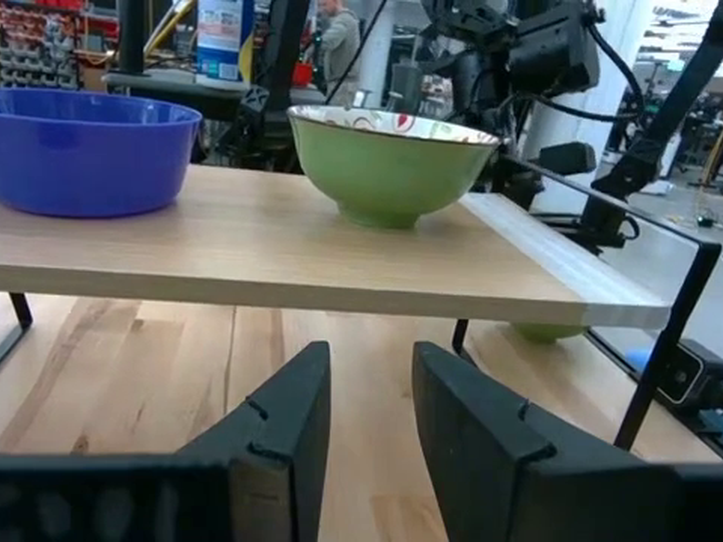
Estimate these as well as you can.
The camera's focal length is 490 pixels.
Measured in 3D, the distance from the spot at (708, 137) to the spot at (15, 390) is 162 inches.
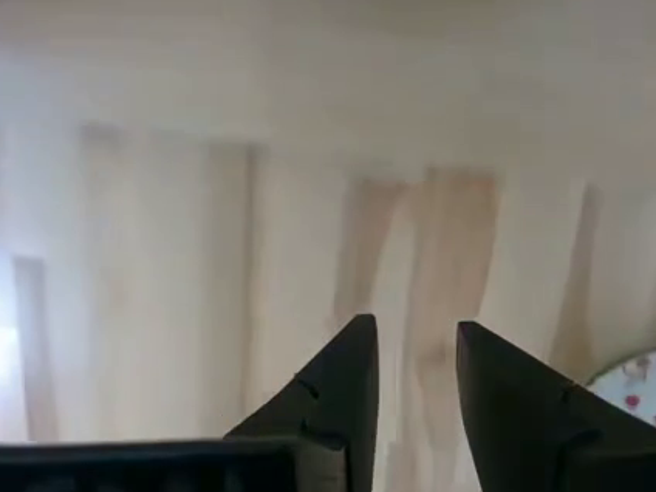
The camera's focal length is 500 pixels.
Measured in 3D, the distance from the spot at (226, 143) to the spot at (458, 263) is 7 inches.
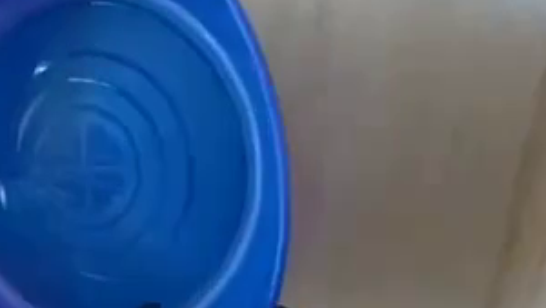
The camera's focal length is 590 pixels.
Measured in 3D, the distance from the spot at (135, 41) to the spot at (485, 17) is 3 inches.
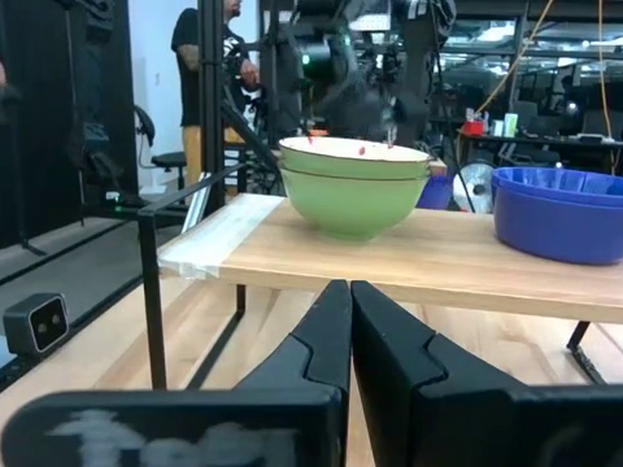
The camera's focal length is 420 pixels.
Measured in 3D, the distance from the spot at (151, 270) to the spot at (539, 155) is 139 inches.
